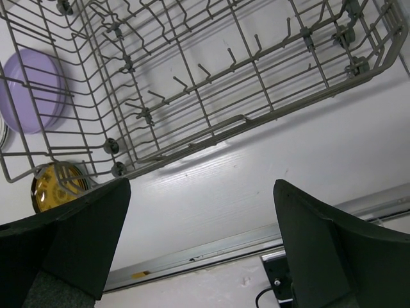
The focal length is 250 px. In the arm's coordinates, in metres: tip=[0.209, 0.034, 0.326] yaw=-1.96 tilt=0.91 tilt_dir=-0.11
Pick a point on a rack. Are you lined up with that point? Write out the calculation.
Rack: pixel (193, 77)
Where the gripper would land if lowered straight down: (268, 162)
Gap right in the picture ~ -0.139 m
Gap up in the picture ~ 0.157 m
Picture right, in the arm's axes = (cos(yaw), sin(yaw)) = (cos(-1.96), sin(-1.96)) = (-0.379, -0.925)
Picture up, in the arm's axes = (-sin(yaw), cos(yaw)) = (0.925, -0.379)
Move = gap right * picture right + gap up * picture up = -0.139 * (-0.379, -0.925) + 0.157 * (0.925, -0.379) = (0.198, 0.069) m
Goal = tip + move = (0.209, 0.034) + (0.198, 0.069) = (0.407, 0.103) m
Distance to move = sqrt(0.198**2 + 0.069**2) = 0.210 m
Lined up (within 0.02 m)? 0.210 >= 0.02, so no
